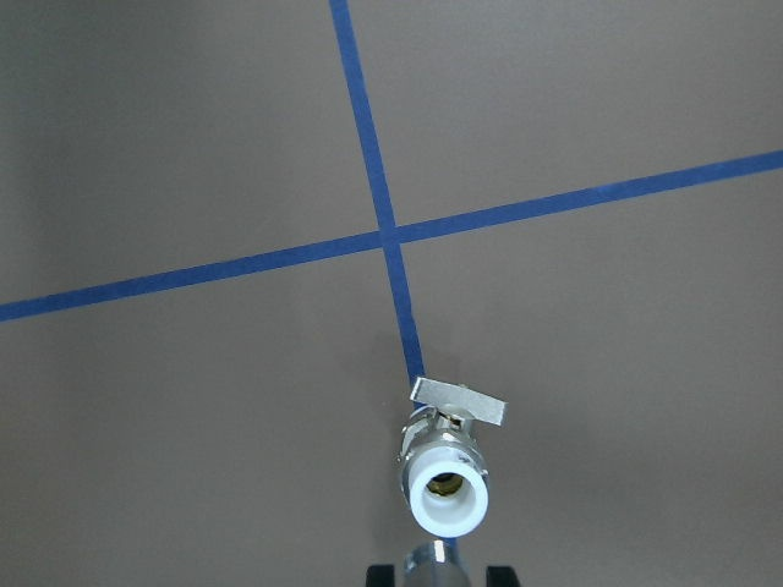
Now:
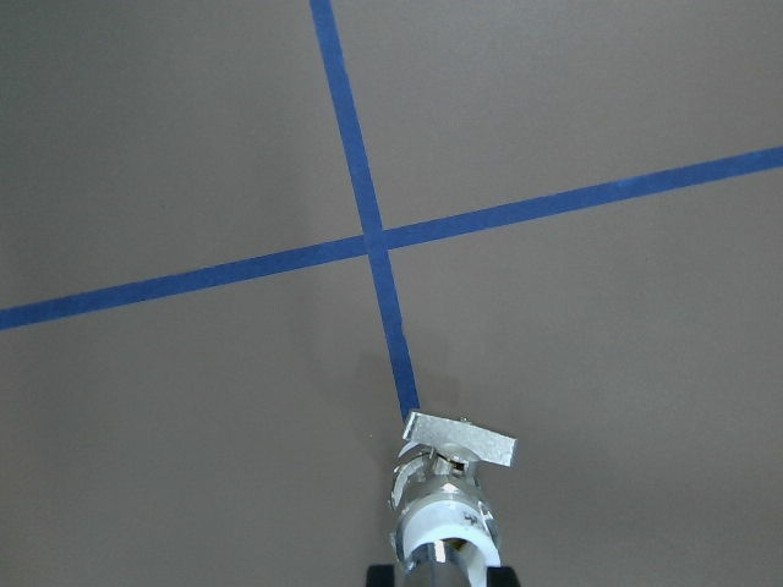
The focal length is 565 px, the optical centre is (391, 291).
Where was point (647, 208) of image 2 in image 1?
[624, 210]
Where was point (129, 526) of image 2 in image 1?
[174, 479]
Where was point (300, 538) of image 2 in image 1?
[321, 492]
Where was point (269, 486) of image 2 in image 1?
[295, 446]
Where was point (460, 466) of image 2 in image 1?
[458, 422]
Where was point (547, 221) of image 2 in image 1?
[537, 221]
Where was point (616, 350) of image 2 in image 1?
[596, 333]
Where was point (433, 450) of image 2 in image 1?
[436, 410]
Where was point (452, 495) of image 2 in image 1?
[449, 443]
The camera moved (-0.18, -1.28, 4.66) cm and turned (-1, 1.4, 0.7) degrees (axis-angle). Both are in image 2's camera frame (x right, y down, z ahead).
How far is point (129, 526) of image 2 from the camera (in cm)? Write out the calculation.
Same point in image 1: (174, 479)
Lens distortion: small
With the camera's turn undone = (174, 479) rotated by (1, -1.4, -0.7) degrees = (162, 473)
Disparity in y = 473 - 526 = -53 px
Pixels from centre = 473 - 291 = 182 px
Depth = (focal length * move down - pixels from centre * move ahead) / disparity = (565 * (-1.28) - 182 * 4.66) / (-53) = (-723.2 - 848.12) / (-53) = -1571.32 / (-53) = 29.6 cm
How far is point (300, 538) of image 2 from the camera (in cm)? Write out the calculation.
Same point in image 1: (321, 492)
Lens distortion: small
With the camera's turn undone = (321, 492) rotated by (1, -1.4, -0.7) degrees = (310, 483)
Disparity in y = 483 - 538 = -55 px
Pixels from centre = 483 - 291 = 192 px
Depth = (focal length * move down - pixels from centre * move ahead) / disparity = (565 * (-1.28) - 192 * 4.66) / (-55) = (-723.2 - 894.72) / (-55) = -1617.92 / (-55) = 29.4 cm
